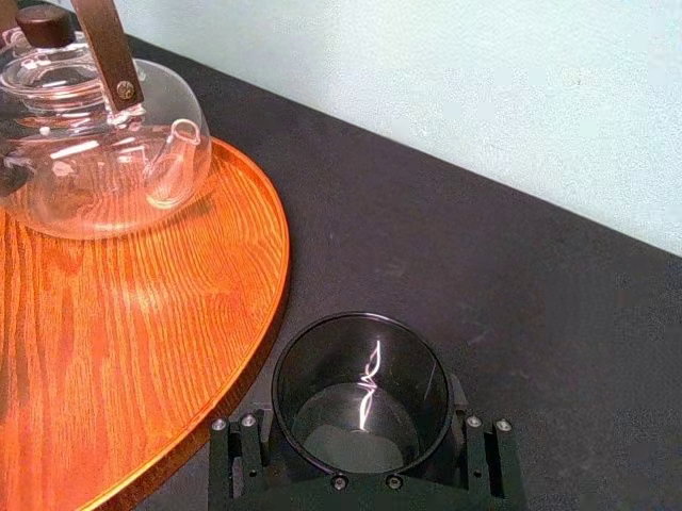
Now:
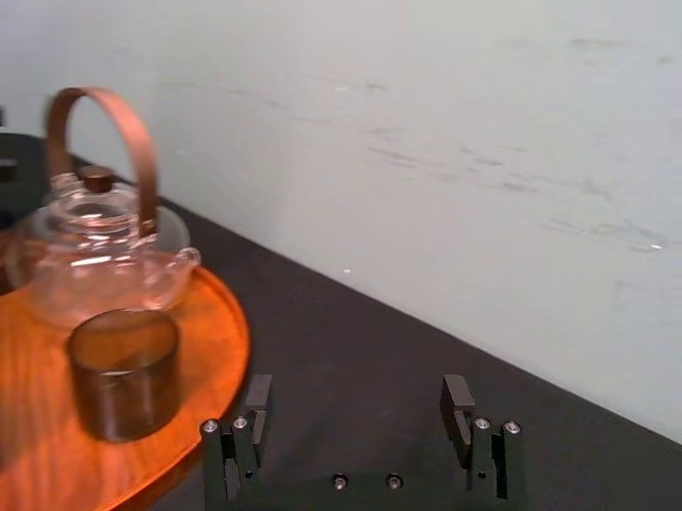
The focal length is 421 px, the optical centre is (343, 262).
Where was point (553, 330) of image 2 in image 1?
out of view
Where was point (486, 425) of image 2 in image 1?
on the gripper
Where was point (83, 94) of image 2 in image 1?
out of view
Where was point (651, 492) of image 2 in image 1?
out of view
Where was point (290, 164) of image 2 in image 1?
out of view
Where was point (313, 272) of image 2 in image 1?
[379, 137]
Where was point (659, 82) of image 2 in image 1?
out of view
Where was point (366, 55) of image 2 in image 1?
out of view
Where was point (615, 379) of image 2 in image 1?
out of view
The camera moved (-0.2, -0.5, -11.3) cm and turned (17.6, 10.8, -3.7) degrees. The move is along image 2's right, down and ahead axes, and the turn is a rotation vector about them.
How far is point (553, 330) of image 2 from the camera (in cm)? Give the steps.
Match in image 1: out of view, so can't triangulate
Depth: about 38.8 cm
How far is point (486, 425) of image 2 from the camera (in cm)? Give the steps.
Match in image 1: it moves with the camera, so can't triangulate
Depth: about 15.1 cm
